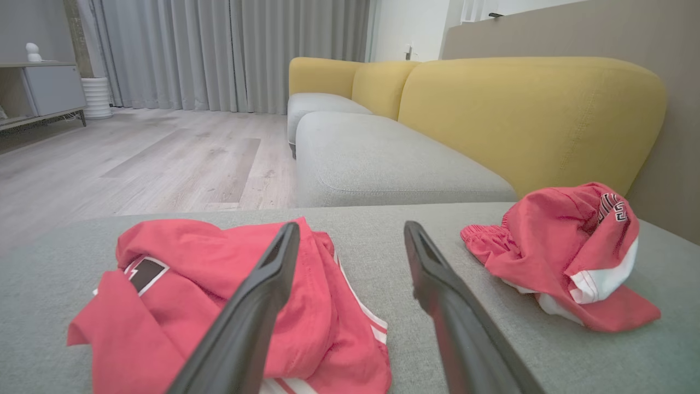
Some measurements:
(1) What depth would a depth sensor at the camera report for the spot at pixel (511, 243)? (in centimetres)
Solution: 28.5 centimetres
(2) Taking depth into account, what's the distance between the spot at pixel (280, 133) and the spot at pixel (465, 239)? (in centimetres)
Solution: 236.2 centimetres
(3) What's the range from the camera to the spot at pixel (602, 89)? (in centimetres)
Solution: 59.0 centimetres
